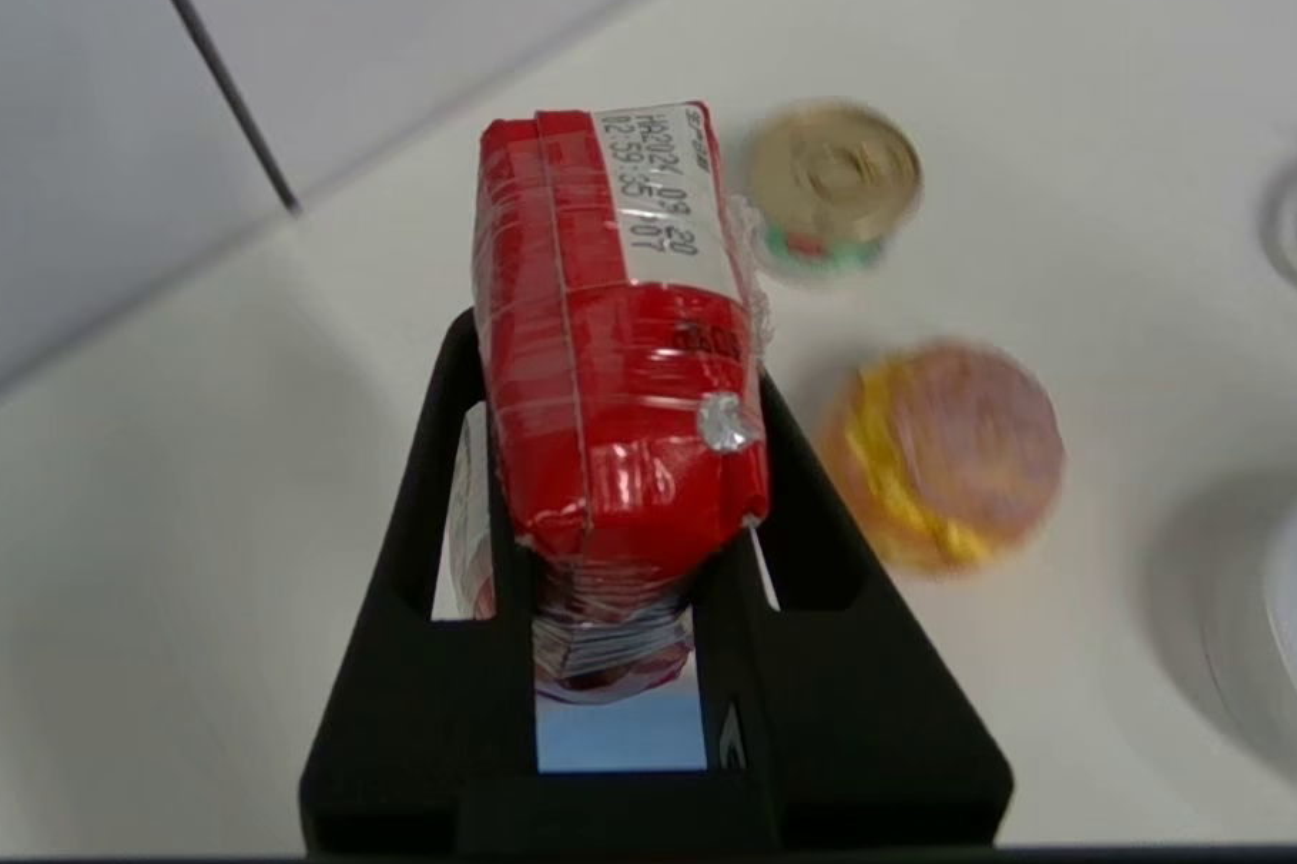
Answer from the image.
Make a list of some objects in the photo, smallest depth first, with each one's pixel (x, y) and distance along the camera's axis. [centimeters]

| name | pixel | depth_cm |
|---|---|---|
| toy burger | [945, 456] | 27.8 |
| small tin can | [830, 183] | 34.9 |

